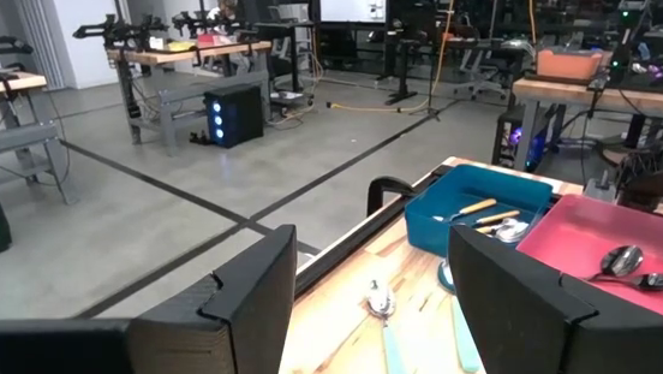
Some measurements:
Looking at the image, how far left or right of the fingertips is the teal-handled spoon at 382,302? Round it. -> Compared with the fingertips, the teal-handled spoon at 382,302 sits off to the side by 2 in to the right.
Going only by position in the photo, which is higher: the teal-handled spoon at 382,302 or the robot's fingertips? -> In the photo, the robot's fingertips appear higher than the teal-handled spoon at 382,302.
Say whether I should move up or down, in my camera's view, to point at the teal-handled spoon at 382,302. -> For pointing at the teal-handled spoon at 382,302, the required shift in the wrist image is down.
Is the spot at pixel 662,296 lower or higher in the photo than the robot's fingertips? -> The spot at pixel 662,296 is lower in the photo.
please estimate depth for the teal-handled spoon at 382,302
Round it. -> The z-distance from the camera to the teal-handled spoon at 382,302 is 20 in.
